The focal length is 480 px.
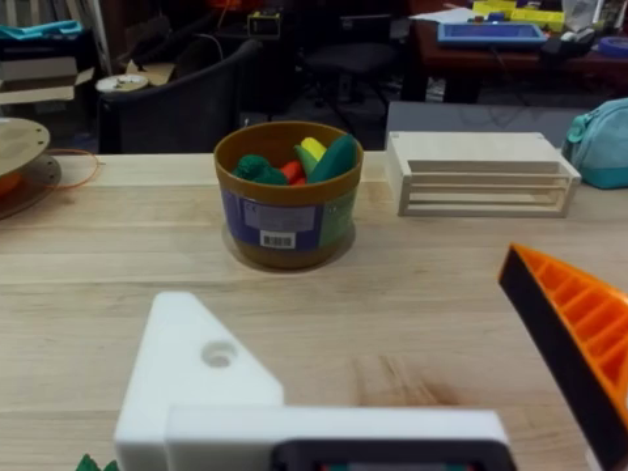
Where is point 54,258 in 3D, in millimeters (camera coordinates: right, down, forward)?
(-261, 23, 461)

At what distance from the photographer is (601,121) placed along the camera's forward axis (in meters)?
0.58

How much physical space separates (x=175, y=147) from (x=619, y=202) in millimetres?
848

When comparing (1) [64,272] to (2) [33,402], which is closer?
(2) [33,402]

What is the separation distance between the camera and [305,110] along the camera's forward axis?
3093 millimetres

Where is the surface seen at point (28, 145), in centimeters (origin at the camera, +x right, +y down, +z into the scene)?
(-34.5, -10.8, 55.3)

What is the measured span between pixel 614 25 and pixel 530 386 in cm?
163.9

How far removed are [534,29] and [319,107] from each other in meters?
1.74

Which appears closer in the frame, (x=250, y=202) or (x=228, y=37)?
(x=250, y=202)

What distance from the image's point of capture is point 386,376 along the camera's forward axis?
0.36 meters

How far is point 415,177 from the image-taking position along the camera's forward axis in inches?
20.61

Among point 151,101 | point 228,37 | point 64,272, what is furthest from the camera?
point 228,37

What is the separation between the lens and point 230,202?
16.73 inches

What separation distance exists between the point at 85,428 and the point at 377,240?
31.7 centimetres

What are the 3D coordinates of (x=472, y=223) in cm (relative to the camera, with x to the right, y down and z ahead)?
(17.2, -1.3, 53.3)

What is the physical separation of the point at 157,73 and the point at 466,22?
1.98 meters

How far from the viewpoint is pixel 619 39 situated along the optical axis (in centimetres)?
150.2

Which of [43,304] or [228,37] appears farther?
[228,37]

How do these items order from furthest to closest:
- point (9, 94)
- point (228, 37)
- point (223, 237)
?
point (228, 37), point (9, 94), point (223, 237)

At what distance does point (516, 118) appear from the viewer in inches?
61.24

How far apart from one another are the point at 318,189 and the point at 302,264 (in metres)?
0.09

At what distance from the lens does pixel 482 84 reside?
1.54 metres

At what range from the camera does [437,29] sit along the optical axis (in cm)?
154.9
